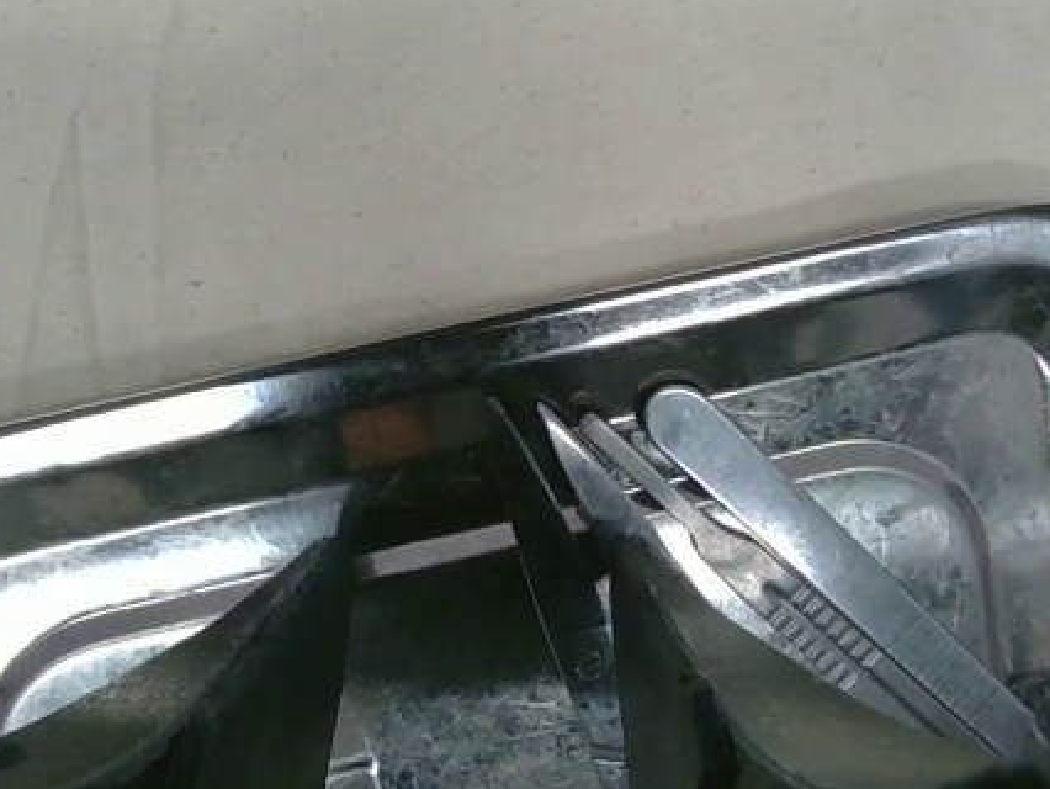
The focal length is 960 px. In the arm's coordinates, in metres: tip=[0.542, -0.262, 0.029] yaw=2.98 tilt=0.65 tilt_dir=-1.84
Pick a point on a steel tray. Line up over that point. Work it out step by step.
Steel tray: at (994, 388)
Where the gripper would land: (481, 537)
Error right in the picture ≈ 0.083 m
Error up in the picture ≈ 0.024 m
Picture right, in the arm's axes = (cos(yaw), sin(yaw)) = (cos(2.98), sin(2.98)) = (-0.987, 0.161)
Picture up, in the arm's axes = (-sin(yaw), cos(yaw)) = (-0.161, -0.987)
Move = error right × picture right + error up × picture up = 0.083 × (-0.987, 0.161) + 0.024 × (-0.161, -0.987) = (-0.086, -0.010) m
Goal = tip + move = (0.542, -0.262) + (-0.086, -0.010) = (0.456, -0.272) m
Distance to move = √((-0.086)² + (-0.010)²) = 0.087 m
Lined up already (within 0.02 m)? 0.087 ≥ 0.02, so no
